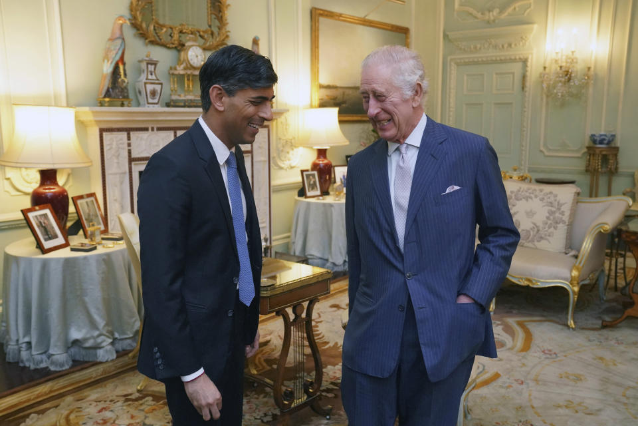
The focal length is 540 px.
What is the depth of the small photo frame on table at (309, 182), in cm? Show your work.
Edge pixels: (308, 170), (313, 197)
Actual size ≈ 30.2 cm
Size in pixels = √((313 - 308)² + (197 - 170)²) = 27 px
Depth = focal length · actual size / size in pixels = 540 · 30.2 / 27 = 604.0 cm
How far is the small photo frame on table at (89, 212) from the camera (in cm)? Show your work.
Edge pixels: (86, 193), (101, 234)
Actual size ≈ 31.2 cm
Size in pixels = √((101 - 86)² + (234 - 193)²) = 44 px
Depth = focal length · actual size / size in pixels = 540 · 31.2 / 44 = 382.9 cm
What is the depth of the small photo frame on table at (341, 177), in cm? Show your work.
Edge pixels: (342, 165), (342, 186)
Actual size ≈ 23.6 cm
Size in pixels = 186 - 165 = 21 px
Depth = focal length · actual size / size in pixels = 540 · 23.6 / 21 = 606.9 cm
